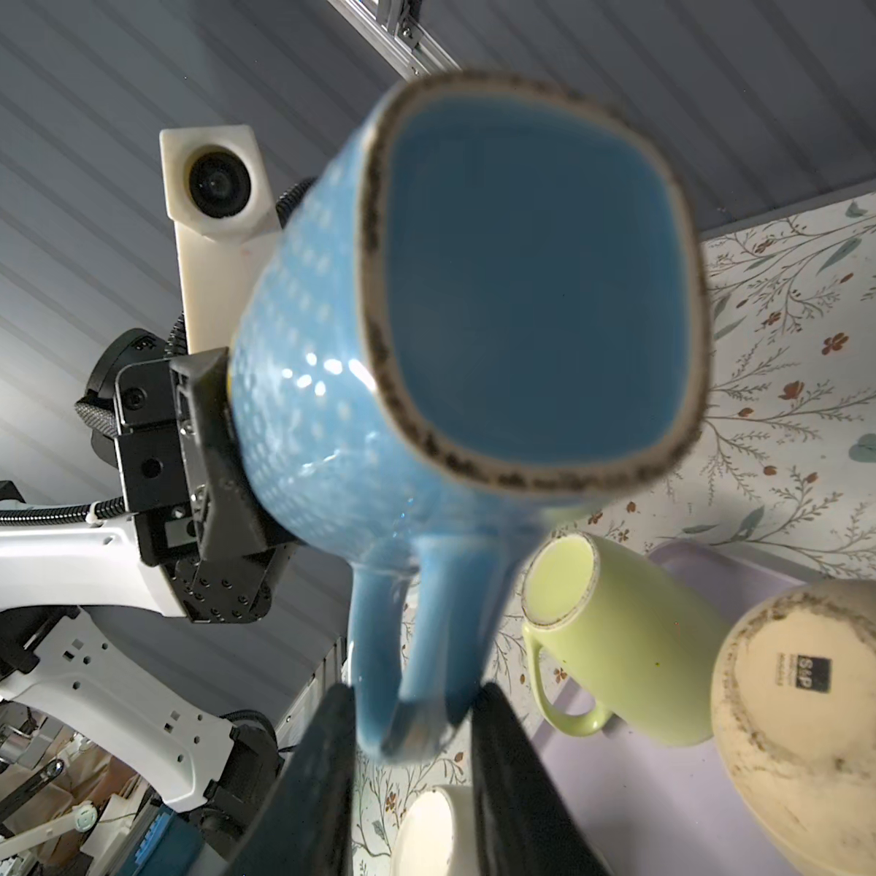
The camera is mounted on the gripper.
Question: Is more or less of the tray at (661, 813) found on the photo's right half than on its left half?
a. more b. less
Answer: a. more

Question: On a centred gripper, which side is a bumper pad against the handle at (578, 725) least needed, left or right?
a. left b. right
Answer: a. left

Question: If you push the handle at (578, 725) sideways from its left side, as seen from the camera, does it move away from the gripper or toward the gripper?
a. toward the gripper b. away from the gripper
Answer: b. away from the gripper

